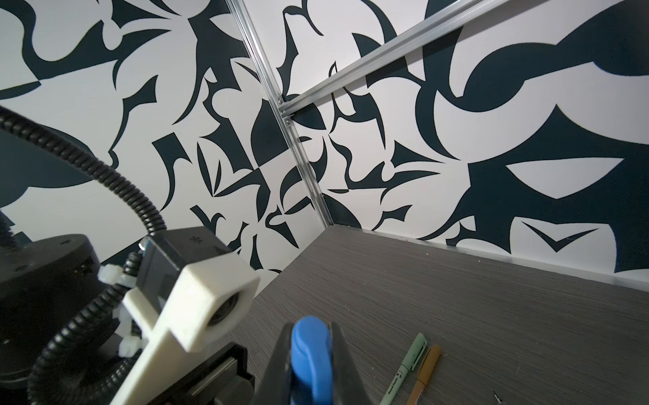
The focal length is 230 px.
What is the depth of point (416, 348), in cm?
35.6
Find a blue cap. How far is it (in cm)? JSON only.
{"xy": [312, 338], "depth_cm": 8.1}
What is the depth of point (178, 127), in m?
0.581
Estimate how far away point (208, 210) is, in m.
0.635
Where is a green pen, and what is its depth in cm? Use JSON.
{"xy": [411, 359], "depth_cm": 34.7}
